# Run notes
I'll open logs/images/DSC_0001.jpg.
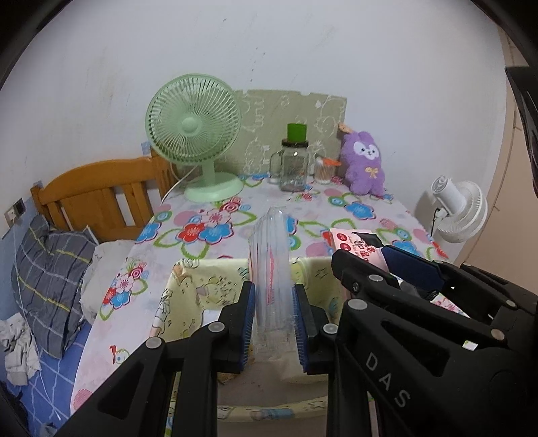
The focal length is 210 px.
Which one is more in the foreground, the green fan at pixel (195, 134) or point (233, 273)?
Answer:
Point (233, 273) is nearer.
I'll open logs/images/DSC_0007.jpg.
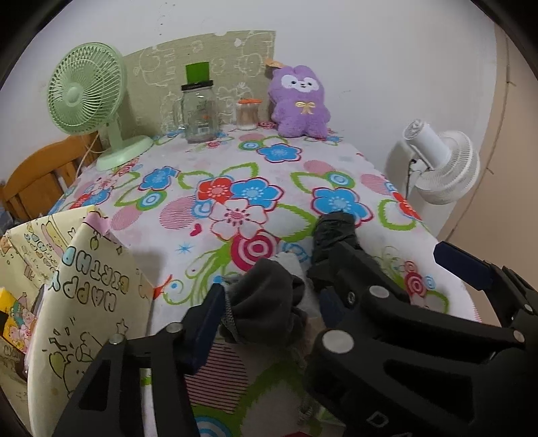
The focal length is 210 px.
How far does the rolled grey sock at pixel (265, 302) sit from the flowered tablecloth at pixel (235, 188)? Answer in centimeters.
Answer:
approx 19.2 cm
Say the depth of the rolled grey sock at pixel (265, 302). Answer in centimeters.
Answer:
I'd estimate 11.5 cm.
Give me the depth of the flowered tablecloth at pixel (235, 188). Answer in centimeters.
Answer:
It's about 27.2 cm away.
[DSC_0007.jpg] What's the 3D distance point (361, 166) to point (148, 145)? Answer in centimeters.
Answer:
Estimated: 48.9 cm.
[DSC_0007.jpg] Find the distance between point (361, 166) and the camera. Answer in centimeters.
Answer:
Point (361, 166) sits about 33.7 cm away.
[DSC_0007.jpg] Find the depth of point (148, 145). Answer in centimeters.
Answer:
Maybe 41.7 cm.
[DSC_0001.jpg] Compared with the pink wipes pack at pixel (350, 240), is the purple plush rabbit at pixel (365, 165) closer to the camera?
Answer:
no
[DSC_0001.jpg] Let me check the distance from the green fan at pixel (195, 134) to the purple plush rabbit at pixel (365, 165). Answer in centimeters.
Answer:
About 46.5 cm.
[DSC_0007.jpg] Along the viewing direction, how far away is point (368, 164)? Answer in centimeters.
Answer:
About 34.7 cm from the camera.
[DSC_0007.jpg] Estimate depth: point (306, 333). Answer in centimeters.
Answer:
Estimated at 12.7 cm.
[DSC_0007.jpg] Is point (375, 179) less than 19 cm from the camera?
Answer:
no
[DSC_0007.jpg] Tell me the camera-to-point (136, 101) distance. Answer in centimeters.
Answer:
Point (136, 101) sits about 40.2 cm away.
